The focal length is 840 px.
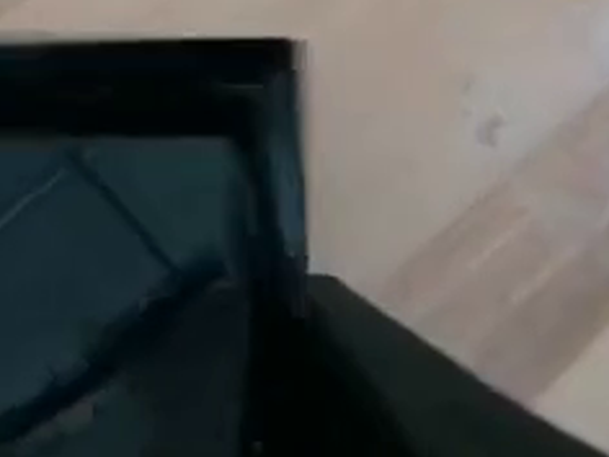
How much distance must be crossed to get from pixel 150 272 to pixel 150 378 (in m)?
0.014

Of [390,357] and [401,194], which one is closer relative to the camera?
[390,357]

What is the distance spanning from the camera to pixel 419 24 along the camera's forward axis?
0.397 feet

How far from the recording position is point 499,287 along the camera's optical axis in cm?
11.3

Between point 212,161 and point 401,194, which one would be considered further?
point 401,194

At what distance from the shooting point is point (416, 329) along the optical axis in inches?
4.29

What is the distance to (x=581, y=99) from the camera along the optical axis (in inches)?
4.84

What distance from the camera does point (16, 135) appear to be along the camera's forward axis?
0.087 m

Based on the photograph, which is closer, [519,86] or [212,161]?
[212,161]

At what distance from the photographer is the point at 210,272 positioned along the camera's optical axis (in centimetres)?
8.7

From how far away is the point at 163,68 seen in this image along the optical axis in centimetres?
9.1

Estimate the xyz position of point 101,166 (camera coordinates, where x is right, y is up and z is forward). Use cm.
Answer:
(-2.2, 0.7, 8.8)

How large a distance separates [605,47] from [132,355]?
8.3 centimetres

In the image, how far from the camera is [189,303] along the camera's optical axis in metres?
0.085

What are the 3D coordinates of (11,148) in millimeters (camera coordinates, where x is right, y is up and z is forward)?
(-32, 9, 87)

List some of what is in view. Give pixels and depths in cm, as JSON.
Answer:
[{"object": "small glossy black square dish", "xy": [47, 256], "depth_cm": 8.5}]

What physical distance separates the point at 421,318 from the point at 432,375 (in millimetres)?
30
